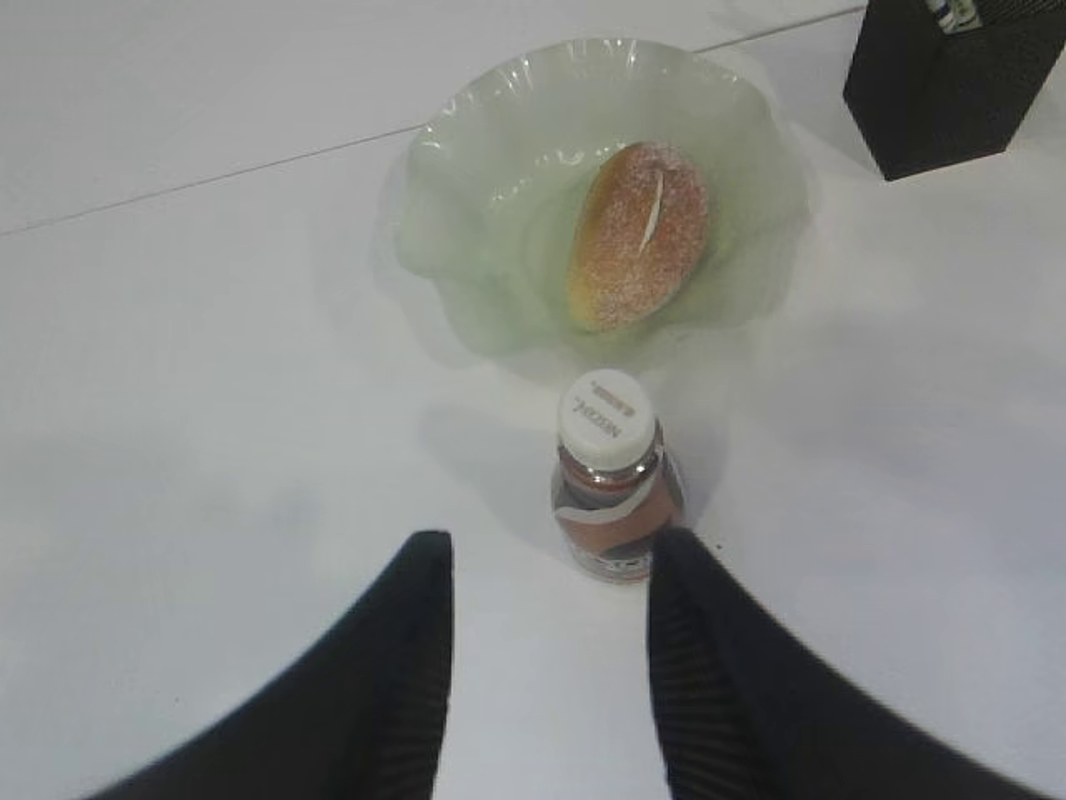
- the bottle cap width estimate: 3.3 cm.
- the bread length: 9.9 cm.
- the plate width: 23.1 cm.
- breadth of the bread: 6.7 cm.
